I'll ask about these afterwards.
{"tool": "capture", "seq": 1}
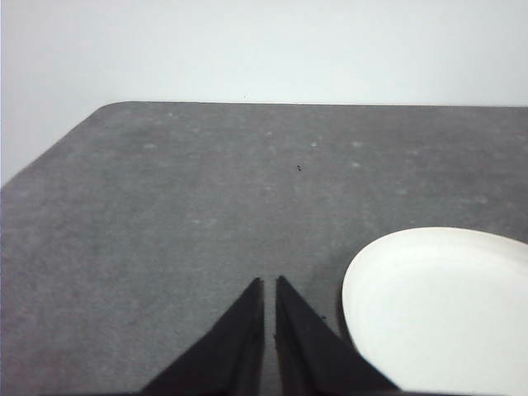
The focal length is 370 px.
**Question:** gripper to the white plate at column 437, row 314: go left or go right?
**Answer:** Relative to my fingers, the white plate at column 437, row 314 is on my right.

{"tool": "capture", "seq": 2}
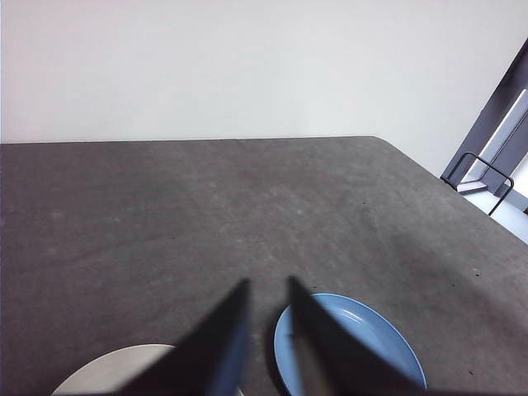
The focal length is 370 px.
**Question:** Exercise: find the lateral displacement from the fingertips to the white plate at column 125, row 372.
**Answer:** The sideways correction needed to align the end effector with the white plate at column 125, row 372 is 0.150 m to the left.

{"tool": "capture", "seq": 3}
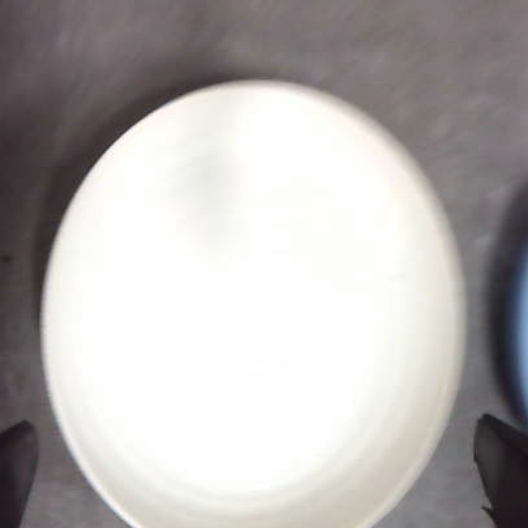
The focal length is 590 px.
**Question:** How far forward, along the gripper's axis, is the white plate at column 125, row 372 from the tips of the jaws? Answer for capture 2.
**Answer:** Along the gripper's pointing direction, the white plate at column 125, row 372 lies ahead of the fingertips by 0.195 m.

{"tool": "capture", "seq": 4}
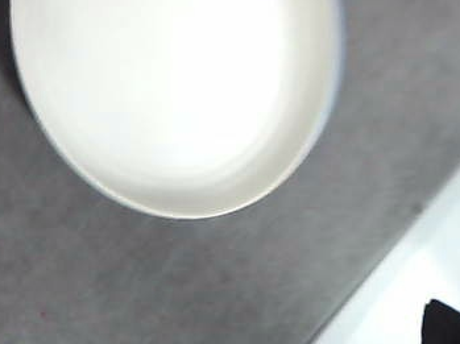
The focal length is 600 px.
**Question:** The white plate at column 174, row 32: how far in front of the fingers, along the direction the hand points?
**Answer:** The approach-axis offset between the TCP and the white plate at column 174, row 32 is 0.256 m.

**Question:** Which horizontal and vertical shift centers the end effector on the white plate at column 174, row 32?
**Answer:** The in-plane displacement between the gripper axis and the white plate at column 174, row 32 amounts to 0.018 m to the left and 0.027 m up.

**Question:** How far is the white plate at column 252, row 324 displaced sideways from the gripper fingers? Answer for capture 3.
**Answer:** In the left-right direction, the white plate at column 252, row 324 is displaced from the claw by 0.004 m to the left.

